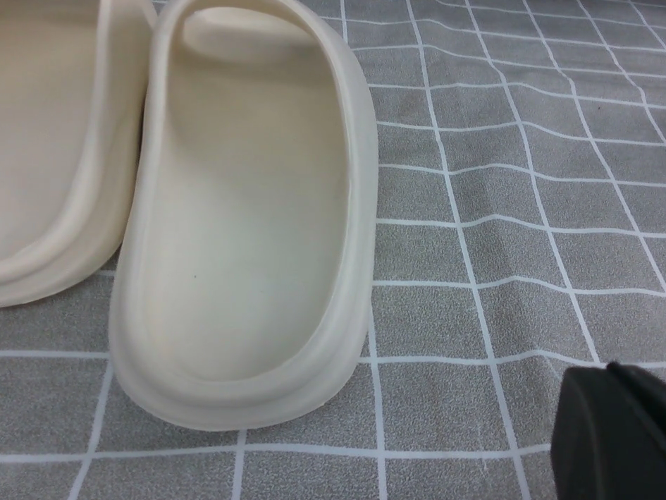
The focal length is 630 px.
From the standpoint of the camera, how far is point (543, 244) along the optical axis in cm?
29.5

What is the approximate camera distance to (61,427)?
21.5cm

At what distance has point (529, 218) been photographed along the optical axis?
307 mm

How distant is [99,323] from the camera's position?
0.800 feet

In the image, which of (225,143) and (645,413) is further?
(225,143)

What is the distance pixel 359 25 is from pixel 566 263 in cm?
22.2

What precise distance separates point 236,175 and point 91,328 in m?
0.086

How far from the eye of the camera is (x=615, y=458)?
3.42 inches

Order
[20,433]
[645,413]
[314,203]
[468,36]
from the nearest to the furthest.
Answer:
[645,413]
[20,433]
[314,203]
[468,36]

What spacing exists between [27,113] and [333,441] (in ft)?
0.677

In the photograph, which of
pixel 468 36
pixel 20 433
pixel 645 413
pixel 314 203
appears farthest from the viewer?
pixel 468 36

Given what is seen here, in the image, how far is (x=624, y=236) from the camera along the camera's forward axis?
30.5 centimetres

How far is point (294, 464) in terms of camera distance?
0.212 metres

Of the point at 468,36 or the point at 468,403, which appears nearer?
the point at 468,403

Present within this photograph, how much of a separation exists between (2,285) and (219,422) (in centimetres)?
9.7

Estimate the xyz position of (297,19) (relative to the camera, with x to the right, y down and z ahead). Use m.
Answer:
(-0.014, -0.090, 0.251)

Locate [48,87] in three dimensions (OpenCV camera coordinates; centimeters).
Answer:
(-13.4, -7.7, 30.9)

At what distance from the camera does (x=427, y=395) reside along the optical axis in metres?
0.234

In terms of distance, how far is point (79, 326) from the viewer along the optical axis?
0.242m

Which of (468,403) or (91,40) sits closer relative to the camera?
(468,403)

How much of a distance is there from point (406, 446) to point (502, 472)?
3.4 cm

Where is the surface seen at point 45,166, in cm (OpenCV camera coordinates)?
(-12.4, -3.6, 28.1)

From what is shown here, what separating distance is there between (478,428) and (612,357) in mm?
70
